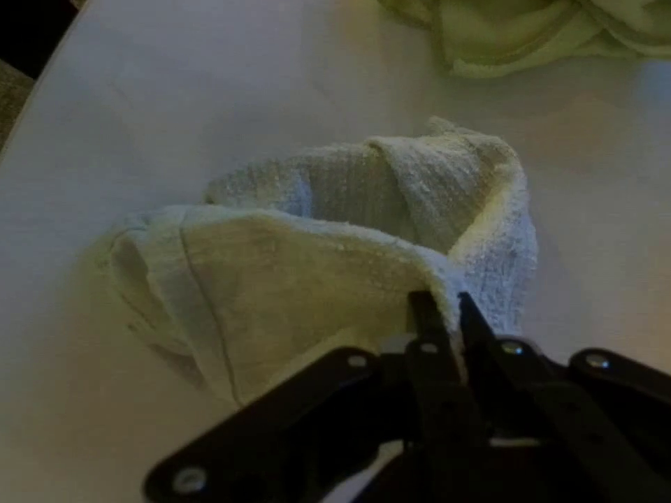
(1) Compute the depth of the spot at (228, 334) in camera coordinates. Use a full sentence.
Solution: From the viewpoint of this photo, the spot at (228, 334) is 206 mm away.
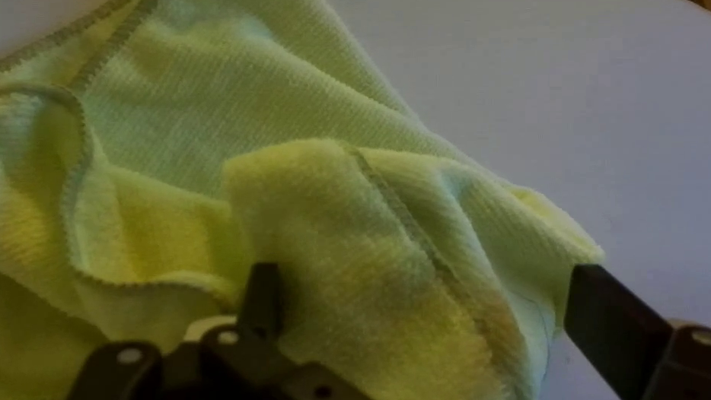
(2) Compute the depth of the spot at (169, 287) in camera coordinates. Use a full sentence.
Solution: From the viewpoint of this photo, the spot at (169, 287) is 143 mm away.
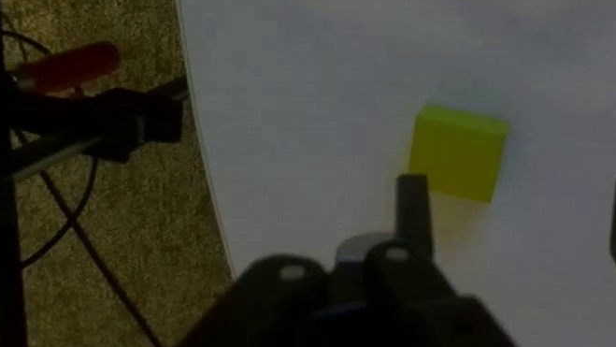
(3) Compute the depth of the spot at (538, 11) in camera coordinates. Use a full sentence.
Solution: From the viewpoint of this photo, the spot at (538, 11) is 227 mm away.
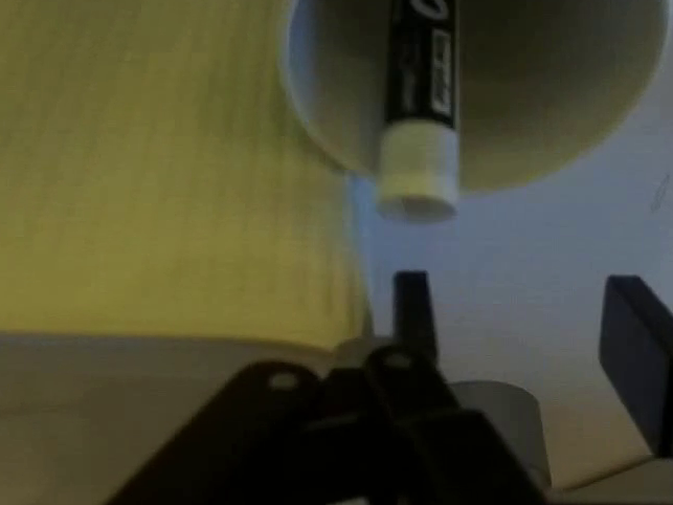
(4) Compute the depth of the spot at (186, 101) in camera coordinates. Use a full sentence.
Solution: From the viewpoint of this photo, the spot at (186, 101) is 198 mm away.
